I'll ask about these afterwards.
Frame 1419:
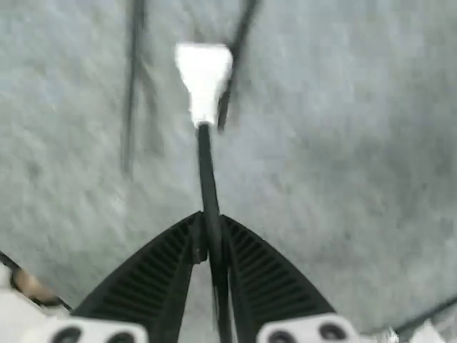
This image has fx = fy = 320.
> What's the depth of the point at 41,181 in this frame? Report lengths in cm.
Roughly 19.8 cm.
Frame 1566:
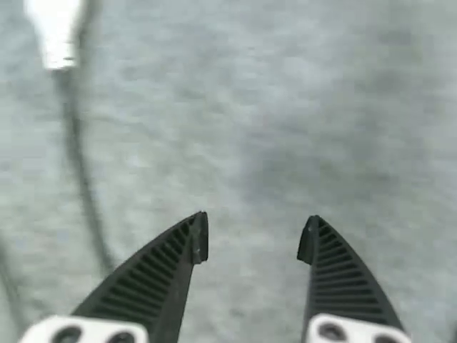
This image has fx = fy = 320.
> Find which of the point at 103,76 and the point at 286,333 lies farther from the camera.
I think the point at 286,333.
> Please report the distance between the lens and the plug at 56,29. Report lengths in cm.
I'd say 16.2 cm.
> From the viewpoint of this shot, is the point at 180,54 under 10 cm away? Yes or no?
no
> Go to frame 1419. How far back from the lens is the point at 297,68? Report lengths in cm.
The depth is 17.2 cm.
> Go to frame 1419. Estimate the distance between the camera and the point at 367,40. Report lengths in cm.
It's roughly 16.7 cm from the lens.
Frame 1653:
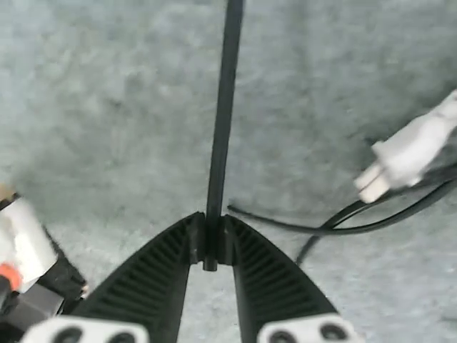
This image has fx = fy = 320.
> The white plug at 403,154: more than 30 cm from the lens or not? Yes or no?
no
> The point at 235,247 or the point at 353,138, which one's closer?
The point at 235,247 is nearer.
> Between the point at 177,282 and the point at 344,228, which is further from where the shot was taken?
The point at 344,228 is further.
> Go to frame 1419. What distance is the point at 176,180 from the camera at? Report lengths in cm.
That's 20.0 cm.
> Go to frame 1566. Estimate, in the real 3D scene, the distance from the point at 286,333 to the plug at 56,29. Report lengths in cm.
It's about 21.7 cm.
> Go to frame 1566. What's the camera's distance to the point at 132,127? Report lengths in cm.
It's about 17.3 cm away.
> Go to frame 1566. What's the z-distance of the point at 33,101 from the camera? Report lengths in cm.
Roughly 16.5 cm from the viewpoint.
